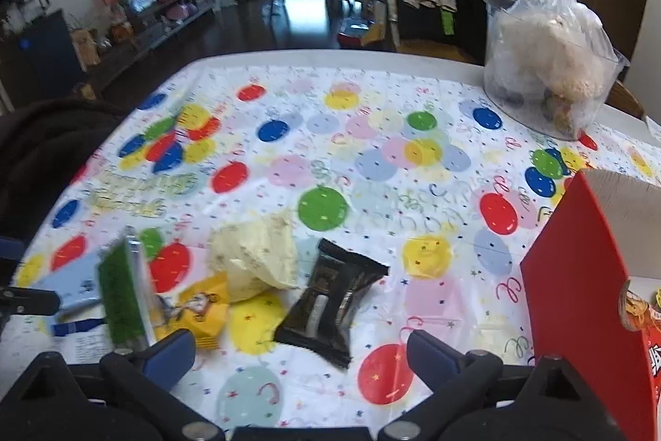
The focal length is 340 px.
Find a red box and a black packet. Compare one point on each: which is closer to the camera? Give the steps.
Red box: pixel (586, 307), depth ≈ 15.1 cm
Black packet: pixel (333, 302), depth ≈ 21.7 cm
Depths: 15.1 < 21.7
Closer: red box
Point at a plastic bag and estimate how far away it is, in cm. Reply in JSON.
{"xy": [545, 63], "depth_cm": 29.8}
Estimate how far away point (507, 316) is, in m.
0.225
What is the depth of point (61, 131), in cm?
41.1
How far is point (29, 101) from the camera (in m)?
1.474
